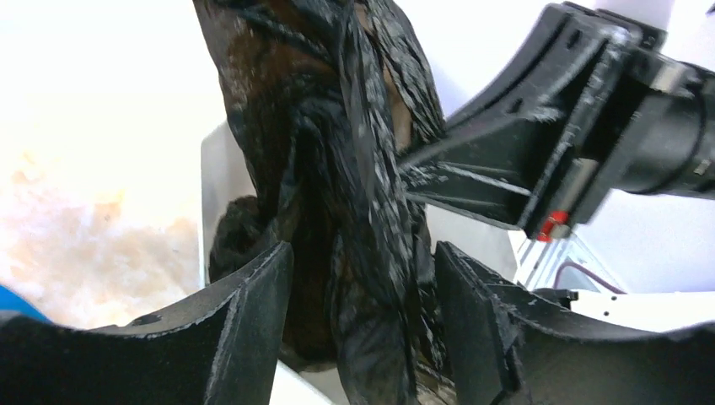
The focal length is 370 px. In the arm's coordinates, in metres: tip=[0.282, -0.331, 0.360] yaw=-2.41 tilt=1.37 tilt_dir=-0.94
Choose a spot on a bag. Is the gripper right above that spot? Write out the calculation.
Bag: at (354, 194)
Going straight down, the gripper lands at: (246, 340)
Error right in the picture ~ -0.002 m
Error up in the picture ~ 0.027 m
Picture right, in the arm's axes = (cos(yaw), sin(yaw)) = (cos(-2.41), sin(-2.41)) = (-0.744, -0.668)
Picture up, in the arm's axes = (-sin(yaw), cos(yaw)) = (0.668, -0.744)
Move = error right * picture right + error up * picture up = -0.002 * (-0.744, -0.668) + 0.027 * (0.668, -0.744) = (0.020, -0.019) m
New position = tip + move = (0.282, -0.331) + (0.020, -0.019) = (0.302, -0.350) m
Length of the move = sqrt(0.020**2 + (-0.019)**2) = 0.028 m
Lined up (within 0.02 m)? 0.028 >= 0.02, so no
